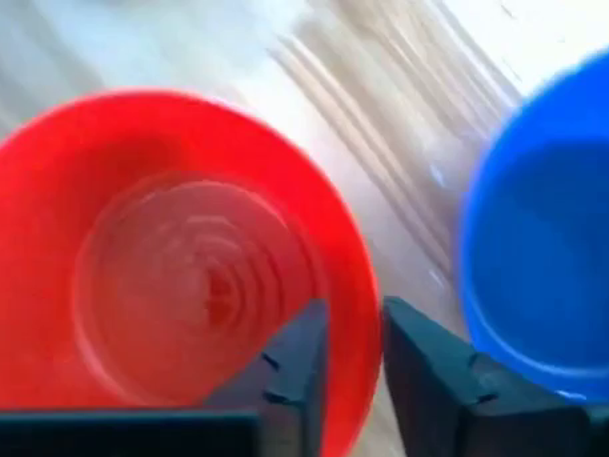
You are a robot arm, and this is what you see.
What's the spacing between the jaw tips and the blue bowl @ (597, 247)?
My estimate: 4.1 inches.
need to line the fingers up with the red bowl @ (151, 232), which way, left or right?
Left, that's it.
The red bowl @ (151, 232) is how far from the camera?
5.8 inches.
